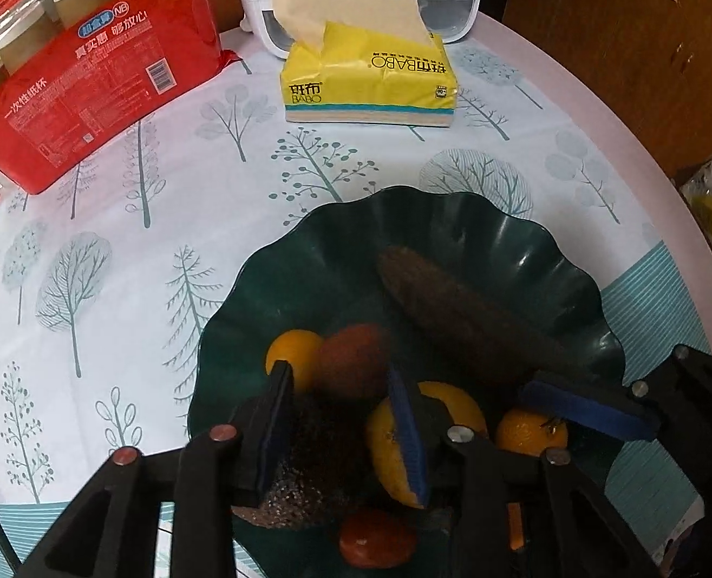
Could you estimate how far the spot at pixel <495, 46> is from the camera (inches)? 12.3 in
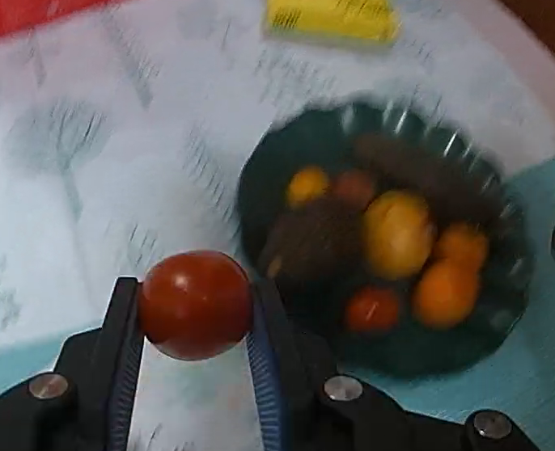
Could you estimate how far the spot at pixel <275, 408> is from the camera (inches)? 3.3 in
